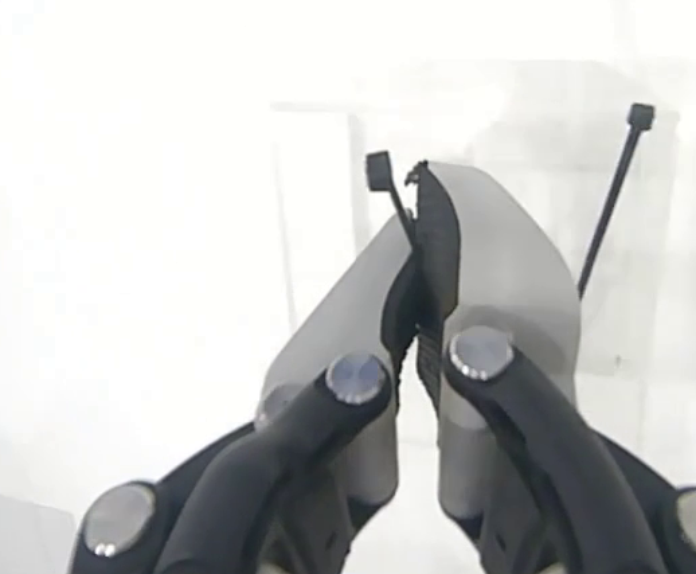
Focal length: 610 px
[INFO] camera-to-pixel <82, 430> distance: 30.5 centimetres
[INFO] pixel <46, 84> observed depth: 22.9 centimetres
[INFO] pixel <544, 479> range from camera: 7.4 centimetres
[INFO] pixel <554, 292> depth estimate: 9.8 centimetres
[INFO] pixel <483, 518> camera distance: 9.6 centimetres
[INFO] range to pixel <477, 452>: 8.9 centimetres
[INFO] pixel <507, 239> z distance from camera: 10.3 centimetres
